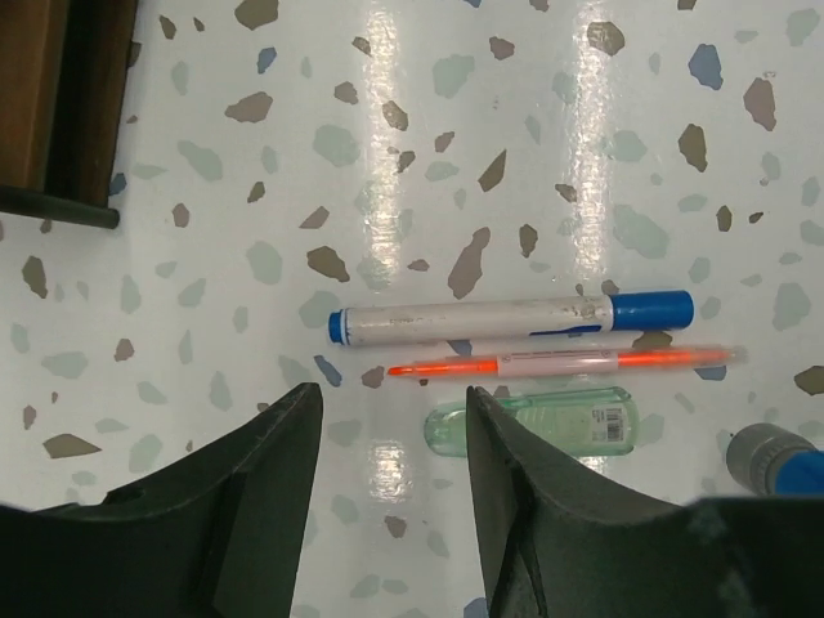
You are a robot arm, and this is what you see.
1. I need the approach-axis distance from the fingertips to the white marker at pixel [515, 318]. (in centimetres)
5.5 centimetres or so.
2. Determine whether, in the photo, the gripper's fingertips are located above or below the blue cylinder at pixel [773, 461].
In the photo, the gripper's fingertips are above the blue cylinder at pixel [773, 461].
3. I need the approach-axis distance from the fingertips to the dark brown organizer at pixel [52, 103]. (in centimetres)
9.6 centimetres or so.
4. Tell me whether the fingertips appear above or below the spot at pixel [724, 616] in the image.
The fingertips appear above the spot at pixel [724, 616] in the image.
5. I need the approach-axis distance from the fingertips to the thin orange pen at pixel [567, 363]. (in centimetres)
4.2 centimetres or so.
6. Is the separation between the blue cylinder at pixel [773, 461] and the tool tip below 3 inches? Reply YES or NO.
NO
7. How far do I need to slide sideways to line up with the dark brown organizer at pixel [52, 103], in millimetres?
124 millimetres left.
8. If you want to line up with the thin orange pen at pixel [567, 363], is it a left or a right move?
Looks like right.
